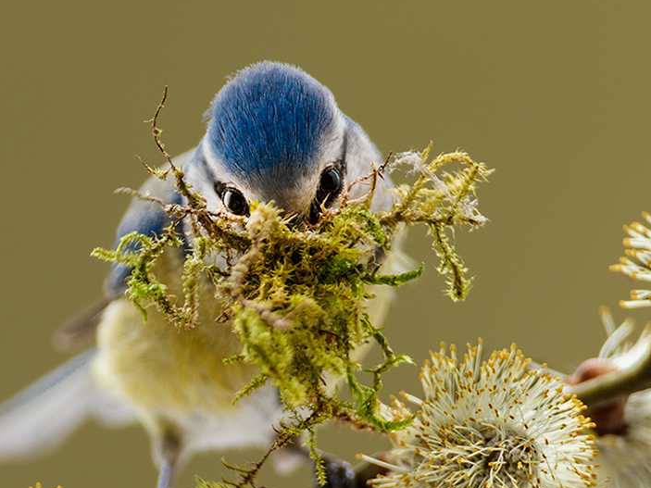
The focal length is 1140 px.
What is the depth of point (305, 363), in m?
0.11
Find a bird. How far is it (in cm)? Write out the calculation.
Pixel: (177, 361)
Edge pixels: (21, 458), (325, 87)
Size in pixels = sqrt((325 - 21)^2 + (458 - 87)^2) = 480 px
True size ≈ 7.0 cm
Depth = focal length * true size / size in pixels = 1140 * 7.0 / 480 = 16.6 cm
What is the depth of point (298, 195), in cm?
13.1
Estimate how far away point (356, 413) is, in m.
0.11
